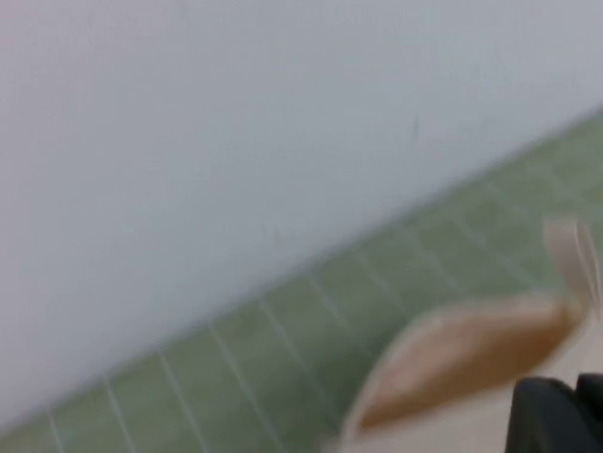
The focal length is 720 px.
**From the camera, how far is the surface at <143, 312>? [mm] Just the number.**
589

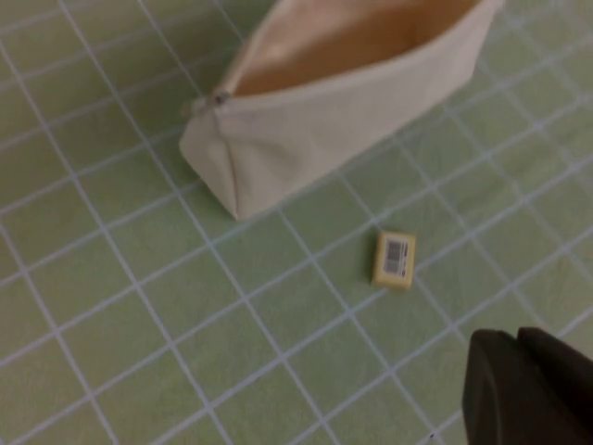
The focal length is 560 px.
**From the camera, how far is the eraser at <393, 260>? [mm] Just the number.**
362

